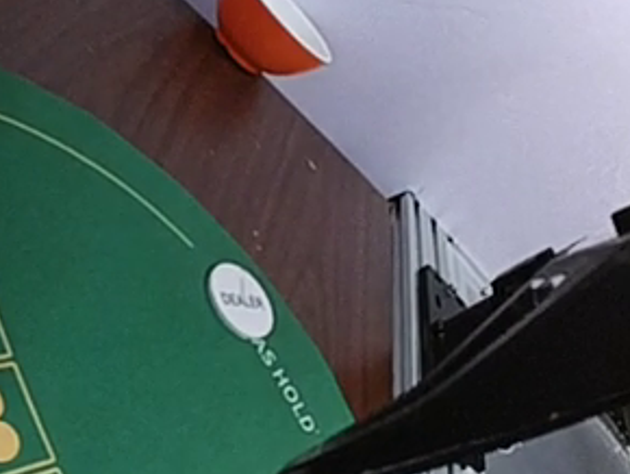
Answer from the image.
**Taking depth into account, what's the distance between the spot at pixel column 528, row 240 and the spot at pixel column 591, row 440, in millimeters? Reply in plain English.**
Best guess: 264 millimetres.

**Can you tell if the spot at pixel column 240, row 75 is closer to the camera than the spot at pixel column 290, row 88?**
Yes.

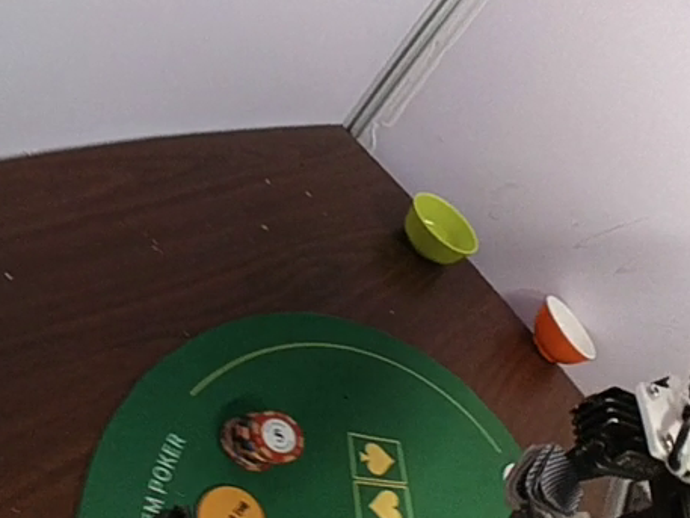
**Taking depth into account, what's the distance between the table at column 29, row 263 and the spot at pixel column 477, row 417, in millimeters? Reply in plain English.**
Best guess: 471 millimetres.

**Can you tell if the spot at pixel column 489, row 304 is closer to the camera than the table at column 29, row 263?**
No.

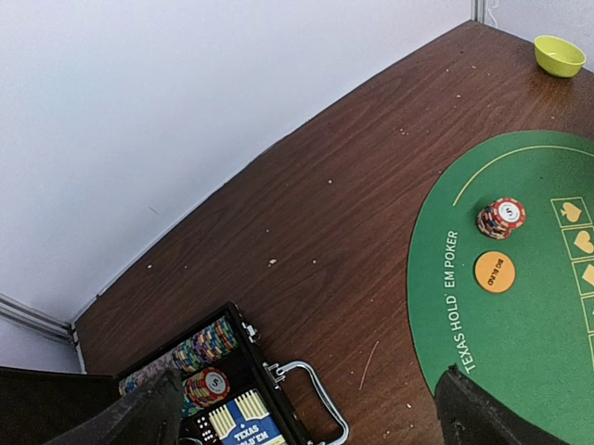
**Taking depth into account, what's the distance between the spot at pixel column 459, row 393 and the open black case at column 223, row 389, in millimeters? Reply in plain English.**
Best guess: 298 millimetres.

**Can you tell if the open black case at column 223, row 389 is closer to the camera than the spot at pixel column 329, row 192?**
Yes.

